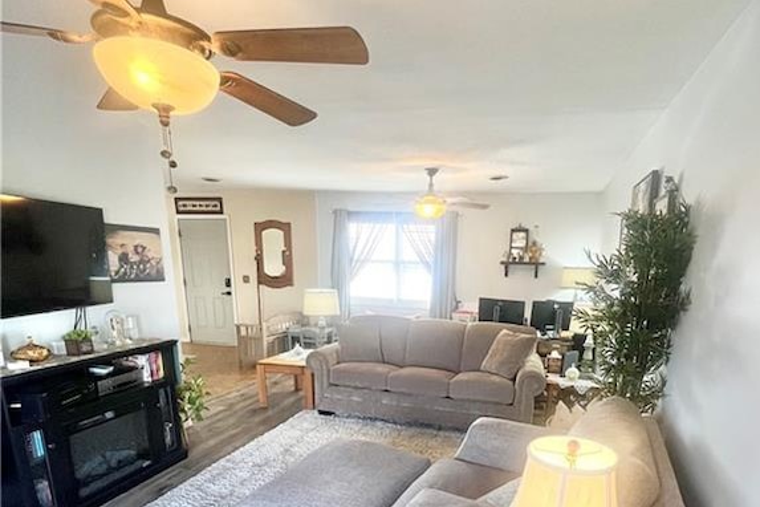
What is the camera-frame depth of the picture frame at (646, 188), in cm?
272.3
